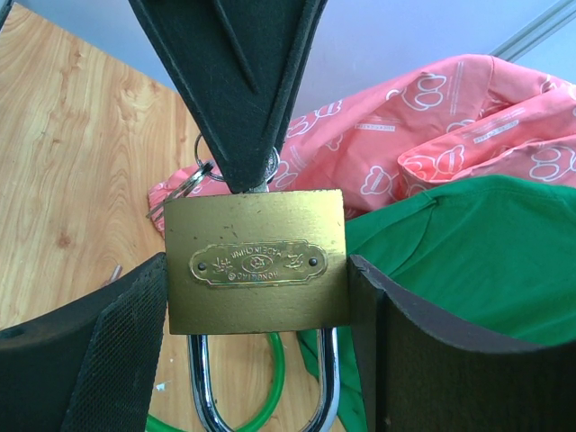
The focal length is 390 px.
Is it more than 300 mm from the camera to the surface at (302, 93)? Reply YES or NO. YES
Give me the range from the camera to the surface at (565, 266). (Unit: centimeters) 37.8 cm
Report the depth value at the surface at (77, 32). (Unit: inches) 22.9 in
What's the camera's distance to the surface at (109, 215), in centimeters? 43.2 cm
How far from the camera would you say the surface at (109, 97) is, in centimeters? 53.5 cm
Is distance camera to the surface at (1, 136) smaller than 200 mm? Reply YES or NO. NO
